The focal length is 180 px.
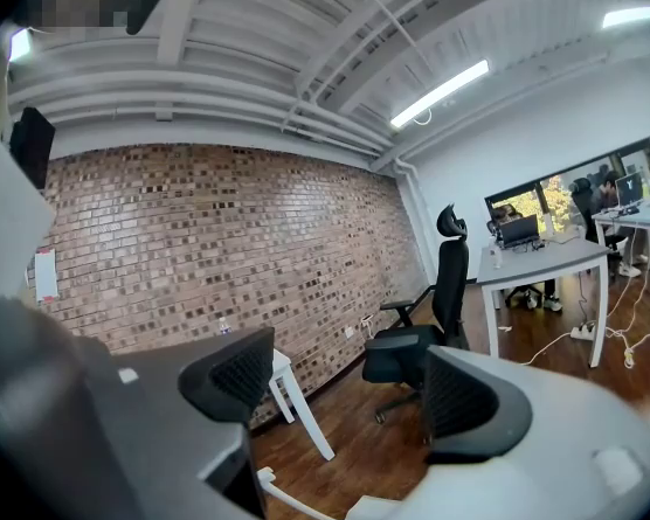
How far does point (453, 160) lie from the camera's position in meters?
2.185

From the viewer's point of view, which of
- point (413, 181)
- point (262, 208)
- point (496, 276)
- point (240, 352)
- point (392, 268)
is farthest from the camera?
point (413, 181)

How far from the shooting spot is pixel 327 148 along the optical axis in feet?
6.801

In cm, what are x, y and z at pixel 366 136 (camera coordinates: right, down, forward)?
(53.0, -167.3, 201.2)

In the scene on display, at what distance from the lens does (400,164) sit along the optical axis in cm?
232.1

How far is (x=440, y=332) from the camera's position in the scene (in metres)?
0.962

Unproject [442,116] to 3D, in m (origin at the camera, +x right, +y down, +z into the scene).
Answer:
(1.528, -1.915, 1.604)

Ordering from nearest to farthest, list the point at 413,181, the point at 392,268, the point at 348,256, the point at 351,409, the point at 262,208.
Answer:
1. the point at 351,409
2. the point at 262,208
3. the point at 348,256
4. the point at 392,268
5. the point at 413,181

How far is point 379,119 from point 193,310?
311.5 cm

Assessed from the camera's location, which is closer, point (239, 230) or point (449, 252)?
point (449, 252)

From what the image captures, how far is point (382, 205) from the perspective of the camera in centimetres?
258.8

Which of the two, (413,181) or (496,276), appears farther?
(413,181)

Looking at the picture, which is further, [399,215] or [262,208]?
[399,215]

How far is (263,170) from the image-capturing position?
1.508 metres

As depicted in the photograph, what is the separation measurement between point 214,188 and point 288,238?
734 mm

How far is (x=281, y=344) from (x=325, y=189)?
5.317 feet

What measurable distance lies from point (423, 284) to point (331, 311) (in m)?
2.096

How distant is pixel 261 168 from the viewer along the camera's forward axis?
1.497m

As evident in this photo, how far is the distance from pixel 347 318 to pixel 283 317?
68.8 centimetres

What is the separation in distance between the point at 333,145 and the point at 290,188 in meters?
1.109

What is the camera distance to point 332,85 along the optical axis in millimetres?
1424

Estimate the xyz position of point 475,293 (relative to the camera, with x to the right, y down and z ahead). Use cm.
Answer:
(223.9, 55.7, 210.8)

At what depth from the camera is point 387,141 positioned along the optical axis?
2.114 meters
